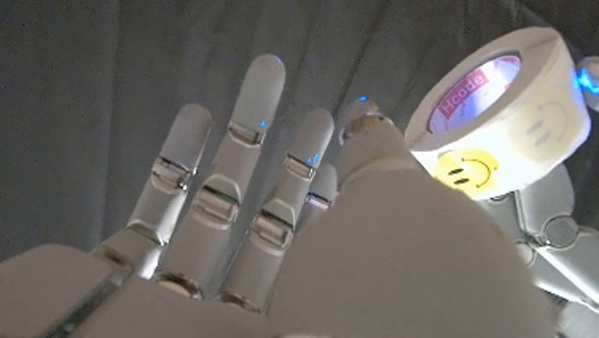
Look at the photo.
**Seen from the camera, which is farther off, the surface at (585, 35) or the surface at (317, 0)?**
The surface at (585, 35) is further away.

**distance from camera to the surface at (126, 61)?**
The depth is 56.7 cm.

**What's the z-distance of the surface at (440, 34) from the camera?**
Roughly 65.1 cm from the viewpoint.

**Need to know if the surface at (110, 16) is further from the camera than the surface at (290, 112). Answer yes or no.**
No

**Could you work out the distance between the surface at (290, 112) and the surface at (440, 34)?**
Close to 26.9 cm.

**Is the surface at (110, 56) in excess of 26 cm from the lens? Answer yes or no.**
Yes

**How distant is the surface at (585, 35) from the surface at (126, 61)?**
Close to 77.4 cm.

